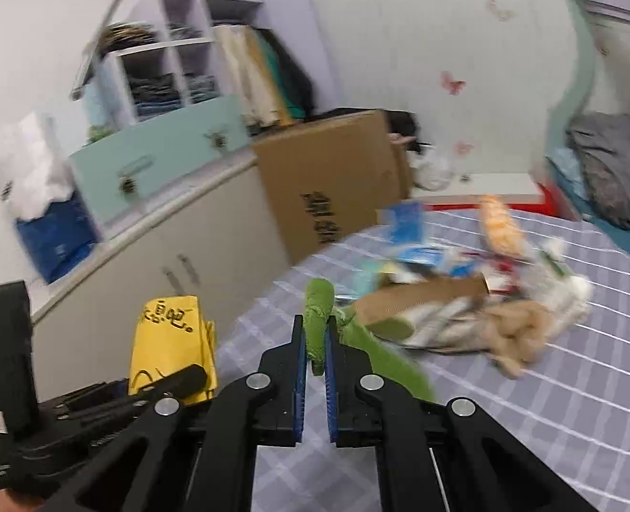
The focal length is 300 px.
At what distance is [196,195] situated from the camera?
0.894 m

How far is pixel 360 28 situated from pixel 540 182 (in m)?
1.240

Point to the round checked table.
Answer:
(553,411)

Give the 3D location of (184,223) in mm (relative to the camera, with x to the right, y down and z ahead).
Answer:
(-409, -100, 860)

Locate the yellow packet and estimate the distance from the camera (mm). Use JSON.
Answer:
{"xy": [170, 344], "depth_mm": 190}

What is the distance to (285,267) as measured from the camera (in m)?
1.321

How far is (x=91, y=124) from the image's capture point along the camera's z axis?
859mm

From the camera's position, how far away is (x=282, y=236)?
126.3 cm

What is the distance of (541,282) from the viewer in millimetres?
223

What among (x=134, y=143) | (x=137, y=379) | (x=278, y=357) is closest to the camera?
(x=278, y=357)

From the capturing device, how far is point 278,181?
1098 millimetres

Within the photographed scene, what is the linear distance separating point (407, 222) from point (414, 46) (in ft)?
4.504

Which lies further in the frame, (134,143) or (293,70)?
(293,70)

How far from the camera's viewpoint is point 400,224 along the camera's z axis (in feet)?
0.921

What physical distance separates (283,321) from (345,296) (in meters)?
0.081

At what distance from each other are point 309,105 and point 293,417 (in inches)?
54.73

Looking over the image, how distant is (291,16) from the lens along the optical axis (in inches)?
47.35

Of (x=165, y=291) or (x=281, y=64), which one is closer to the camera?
(x=165, y=291)

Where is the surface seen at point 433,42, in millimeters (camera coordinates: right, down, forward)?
(584, -1042, 1081)
